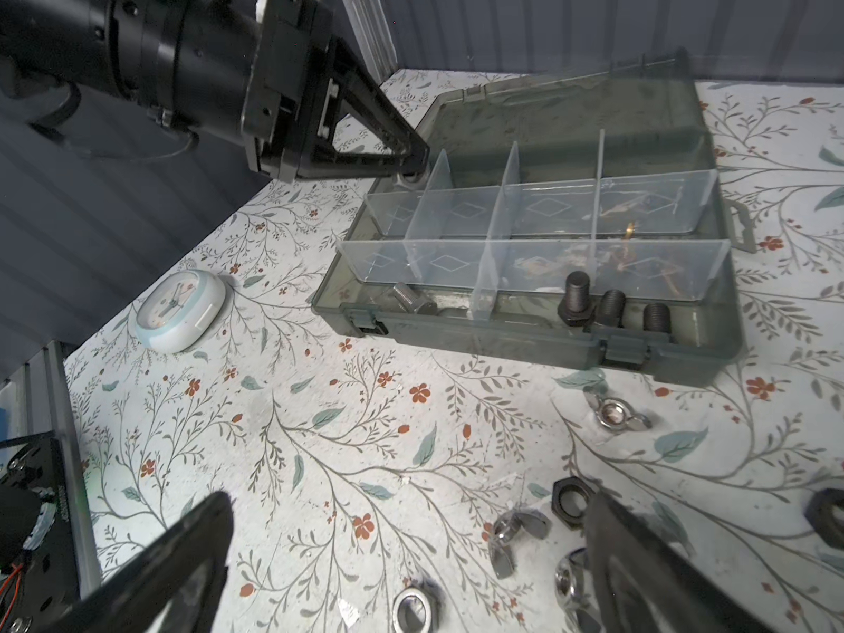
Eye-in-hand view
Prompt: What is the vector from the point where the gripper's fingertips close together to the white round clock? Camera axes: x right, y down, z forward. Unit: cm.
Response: (-26.4, -5.2, 30.8)

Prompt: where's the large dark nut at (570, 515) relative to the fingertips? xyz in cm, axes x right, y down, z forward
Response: (9.0, 5.8, 10.6)

